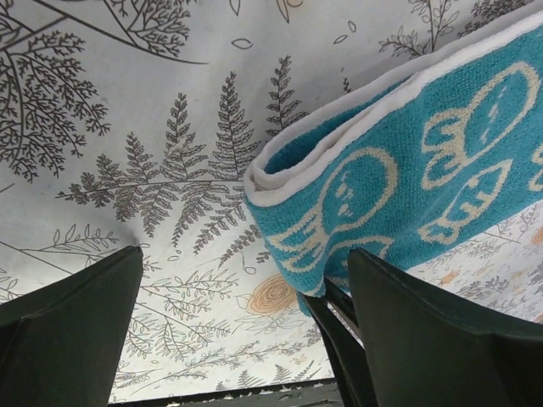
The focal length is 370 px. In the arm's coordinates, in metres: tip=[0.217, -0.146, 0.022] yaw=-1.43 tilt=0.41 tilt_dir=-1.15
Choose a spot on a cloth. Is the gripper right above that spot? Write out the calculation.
Cloth: pixel (389, 177)
Where the gripper would land: (226, 222)
Gap right in the image ≈ 0.070 m
Gap up in the image ≈ 0.016 m
Image right, in the arm's axes = (cos(yaw), sin(yaw)) = (cos(-1.43), sin(-1.43)) = (0.140, -0.990)
Image up, in the arm's axes = (-sin(yaw), cos(yaw)) = (0.990, 0.140)
Move = gap right × image right + gap up × image up = 0.070 × (0.140, -0.990) + 0.016 × (0.990, 0.140) = (0.026, -0.067) m
Target = tip + move = (0.217, -0.146) + (0.026, -0.067) = (0.243, -0.213) m
Length of the move = √(0.026² + (-0.067)²) = 0.072 m
Lined up (within 0.02 m)? 0.072 ≥ 0.02, so no
